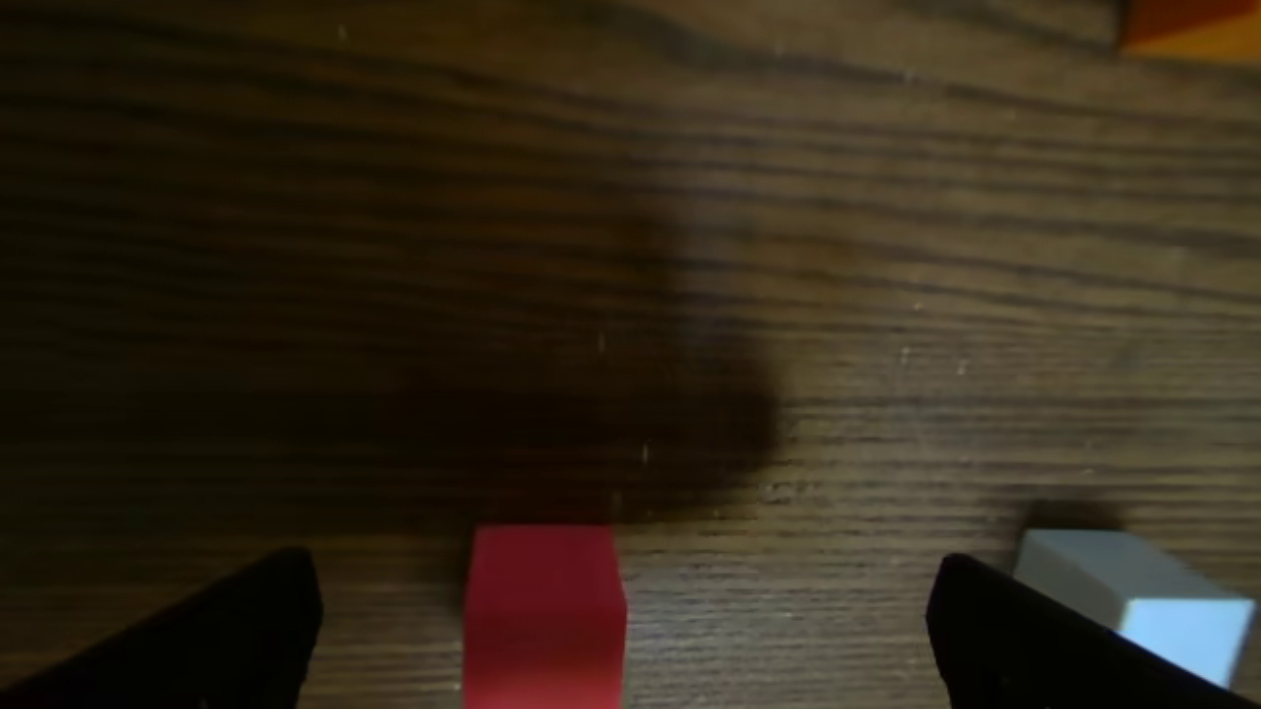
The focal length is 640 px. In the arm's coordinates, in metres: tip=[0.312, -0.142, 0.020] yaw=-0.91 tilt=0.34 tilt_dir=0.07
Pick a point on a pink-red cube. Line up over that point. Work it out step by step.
Pink-red cube: pixel (546, 611)
Spot straight below the gripper: (602, 525)
Error right in the picture ≈ -0.010 m
Error up in the picture ≈ -0.005 m
Picture right, in the arm's axes = (cos(yaw), sin(yaw)) = (cos(-0.91), sin(-0.91)) = (0.614, -0.790)
Picture up, in the arm's axes = (-sin(yaw), cos(yaw)) = (0.790, 0.614)
Move = error right · picture right + error up · picture up = -0.010 · (0.614, -0.790) + (-0.005) · (0.790, 0.614) = (-0.010, 0.005) m
Goal = tip + move = (0.312, -0.142) + (-0.010, 0.005) = (0.302, -0.137) m
Distance to move = √((-0.010)² + 0.005²) = 0.011 m
Lined up already (within 0.02 m)? 0.011 < 0.02, so yes
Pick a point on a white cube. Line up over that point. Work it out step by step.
White cube: pixel (1141, 603)
Spot straight below the gripper: (602, 525)
Error right in the picture ≈ 0.099 m
Error up in the picture ≈ -0.013 m
Picture right, in the arm's axes = (cos(yaw), sin(yaw)) = (cos(-0.91), sin(-0.91)) = (0.614, -0.790)
Picture up, in the arm's axes = (-sin(yaw), cos(yaw)) = (0.790, 0.614)
Move = error right · picture right + error up · picture up = 0.099 · (0.614, -0.790) + (-0.013) · (0.790, 0.614) = (0.051, -0.086) m
Goal = tip + move = (0.312, -0.142) + (0.051, -0.086) = (0.363, -0.228) m
Distance to move = √(0.051² + (-0.086)²) = 0.100 m
Lined up already (within 0.02 m)? 0.100 ≥ 0.02, so no
